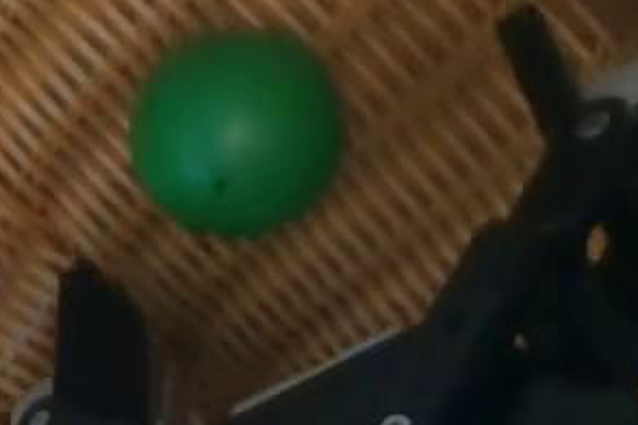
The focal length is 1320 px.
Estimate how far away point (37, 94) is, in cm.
29.9
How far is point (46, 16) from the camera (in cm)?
28.9
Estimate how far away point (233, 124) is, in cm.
26.1
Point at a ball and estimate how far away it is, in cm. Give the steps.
Pixel: (239, 131)
Endpoints: (129, 134), (346, 134)
Size in the image = 346 − 129 = 217 px
Real size ≈ 4.5 cm
Depth = focal length × real size / size in the image = 1320 × 4.5 / 217 = 27.4 cm
